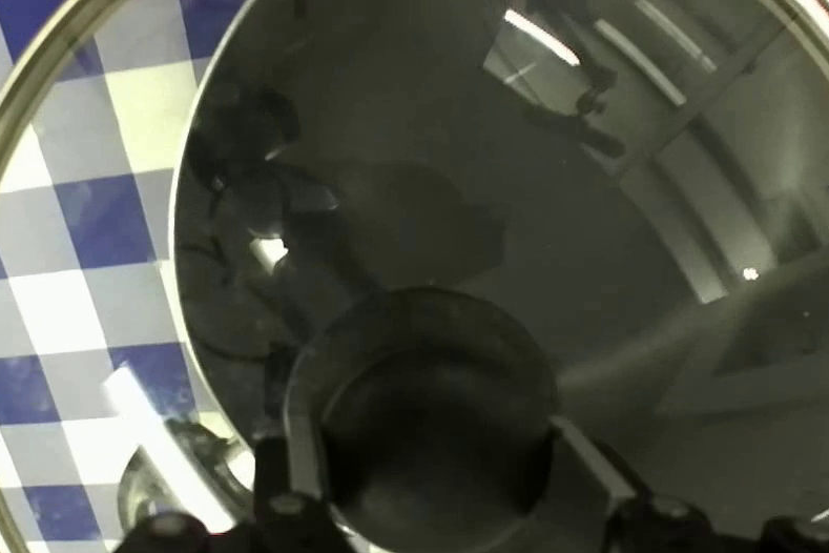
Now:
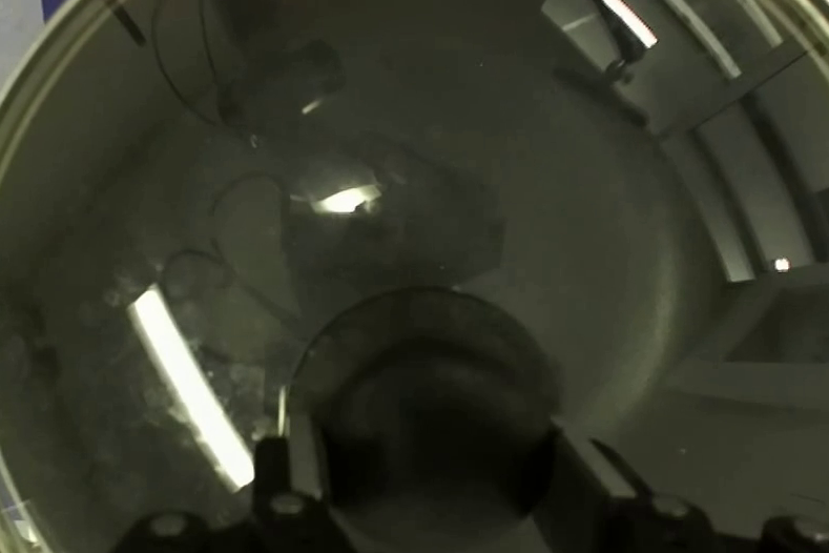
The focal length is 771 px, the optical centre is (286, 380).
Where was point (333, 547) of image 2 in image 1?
on the gripper
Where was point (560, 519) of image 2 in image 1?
on the gripper
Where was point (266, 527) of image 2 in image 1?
on the gripper
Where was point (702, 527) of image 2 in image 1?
on the gripper
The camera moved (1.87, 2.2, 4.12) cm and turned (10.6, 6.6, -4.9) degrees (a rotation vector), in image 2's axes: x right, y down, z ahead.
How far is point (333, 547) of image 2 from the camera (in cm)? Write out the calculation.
Match in image 1: it moves with the camera, so can't triangulate
Depth ~ 11.2 cm
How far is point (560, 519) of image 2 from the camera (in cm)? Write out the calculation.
Match in image 1: it moves with the camera, so can't triangulate
Depth ~ 15.4 cm
